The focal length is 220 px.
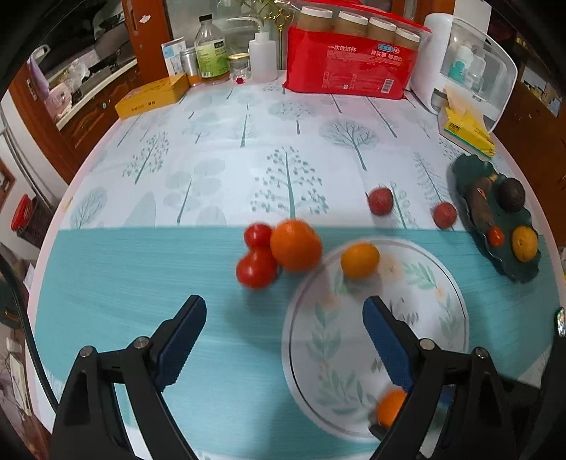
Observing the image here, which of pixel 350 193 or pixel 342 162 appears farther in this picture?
pixel 342 162

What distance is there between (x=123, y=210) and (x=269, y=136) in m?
0.230

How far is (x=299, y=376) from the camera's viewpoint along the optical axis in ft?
0.497

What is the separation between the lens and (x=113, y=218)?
22.9cm

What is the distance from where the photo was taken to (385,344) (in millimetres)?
81

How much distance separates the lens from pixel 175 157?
0.278 m

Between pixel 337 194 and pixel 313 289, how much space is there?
0.113 m

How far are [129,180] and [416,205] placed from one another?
0.401 m

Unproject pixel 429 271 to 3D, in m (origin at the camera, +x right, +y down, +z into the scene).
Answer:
(0.157, 0.034, 0.190)

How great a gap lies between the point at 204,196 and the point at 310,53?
313 mm

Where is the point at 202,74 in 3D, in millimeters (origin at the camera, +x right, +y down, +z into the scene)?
(-191, -401, 389)

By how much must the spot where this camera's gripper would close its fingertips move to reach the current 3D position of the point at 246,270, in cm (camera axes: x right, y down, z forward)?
(-2.8, -1.0, 4.0)

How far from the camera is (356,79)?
33.1 cm

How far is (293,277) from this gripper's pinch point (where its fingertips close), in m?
0.063

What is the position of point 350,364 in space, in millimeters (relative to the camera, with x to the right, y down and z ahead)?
(57, 105, 154)

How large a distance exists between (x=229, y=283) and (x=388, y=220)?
17.9 centimetres

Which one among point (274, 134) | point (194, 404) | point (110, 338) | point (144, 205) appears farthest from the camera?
point (274, 134)

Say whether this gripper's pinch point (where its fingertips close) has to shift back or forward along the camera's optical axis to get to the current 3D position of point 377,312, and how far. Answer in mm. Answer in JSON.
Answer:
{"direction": "back", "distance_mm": 38}

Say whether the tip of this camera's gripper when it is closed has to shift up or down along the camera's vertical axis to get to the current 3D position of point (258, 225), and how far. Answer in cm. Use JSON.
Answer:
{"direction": "up", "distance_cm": 4.7}

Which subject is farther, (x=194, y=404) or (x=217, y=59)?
(x=217, y=59)

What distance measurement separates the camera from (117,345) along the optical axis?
0.155m

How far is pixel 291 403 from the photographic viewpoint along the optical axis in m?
0.140

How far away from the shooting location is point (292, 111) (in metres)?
0.329

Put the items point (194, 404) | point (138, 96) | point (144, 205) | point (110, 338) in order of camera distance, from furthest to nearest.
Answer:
1. point (138, 96)
2. point (144, 205)
3. point (110, 338)
4. point (194, 404)

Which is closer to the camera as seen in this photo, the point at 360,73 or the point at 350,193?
the point at 350,193

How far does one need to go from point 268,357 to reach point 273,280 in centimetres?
6.8

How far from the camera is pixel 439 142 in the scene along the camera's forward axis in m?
0.305
